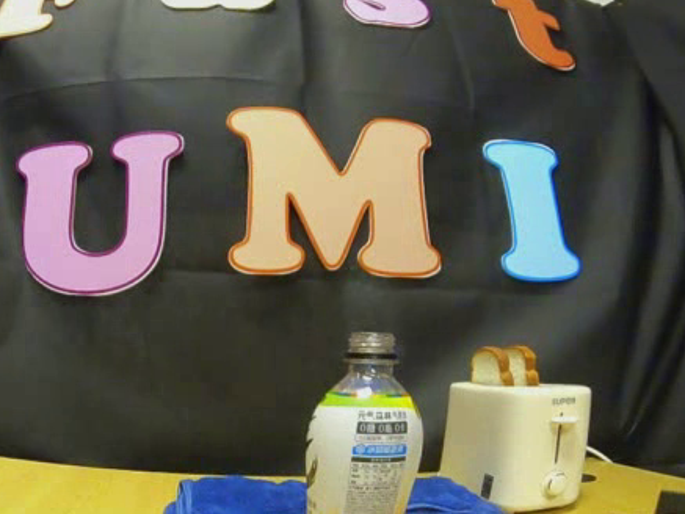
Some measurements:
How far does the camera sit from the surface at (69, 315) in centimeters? 68.2 cm
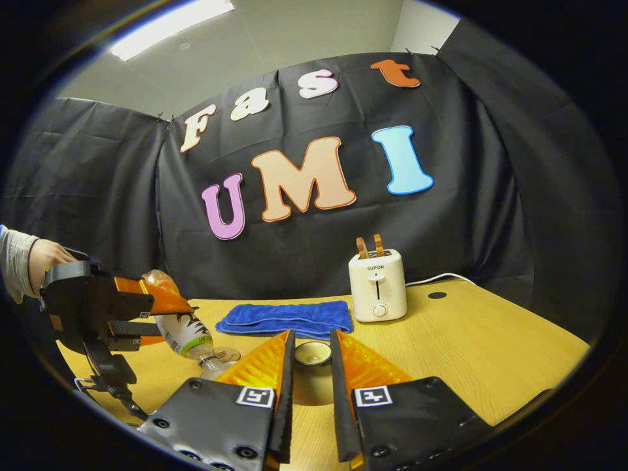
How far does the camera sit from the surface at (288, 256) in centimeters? 82.8 cm
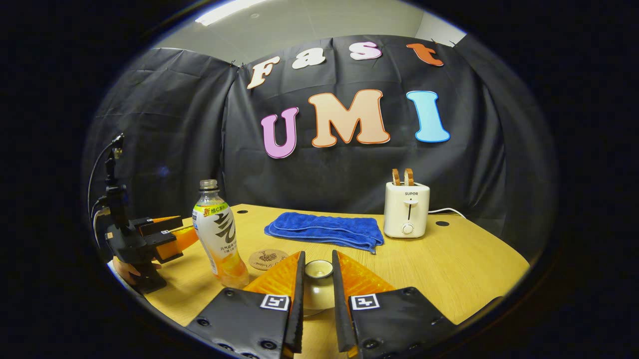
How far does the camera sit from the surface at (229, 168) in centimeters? 100.6 cm
